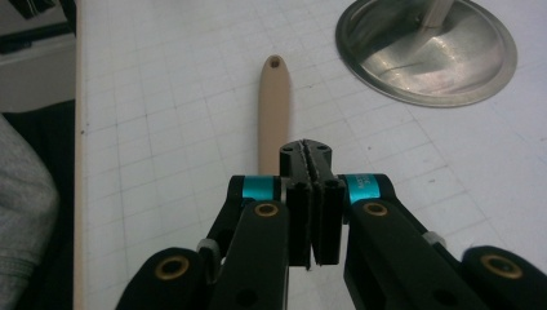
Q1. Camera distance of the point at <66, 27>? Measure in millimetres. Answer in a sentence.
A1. The point at <66, 27> lies at roughly 1219 millimetres from the camera.

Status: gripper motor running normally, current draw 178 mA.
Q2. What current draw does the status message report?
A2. The reported current draw is 178 mA.

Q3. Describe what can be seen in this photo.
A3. A black gripper with teal bands points over a white table marked with grid lines. A beige handle with a hole at its end lies just beyond the gripper, and a shiny round metal base with a post stands at the top right. Part of someone in grey and dark clothing is visible at the left edge.

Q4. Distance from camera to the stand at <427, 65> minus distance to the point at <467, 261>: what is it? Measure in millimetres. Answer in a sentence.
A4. The depth of the stand at <427, 65> minus the depth of the point at <467, 261> comes out to 166 millimetres.

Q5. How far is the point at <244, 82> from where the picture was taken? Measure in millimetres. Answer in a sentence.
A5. The camera is separated from the point at <244, 82> by 225 millimetres.

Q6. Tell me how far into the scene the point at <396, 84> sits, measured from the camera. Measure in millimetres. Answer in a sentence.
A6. The point at <396, 84> lies at roughly 215 millimetres from the camera.

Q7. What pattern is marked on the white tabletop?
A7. A grid of thin lines

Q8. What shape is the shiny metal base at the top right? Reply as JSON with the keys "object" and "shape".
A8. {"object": "metal base", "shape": "round"}

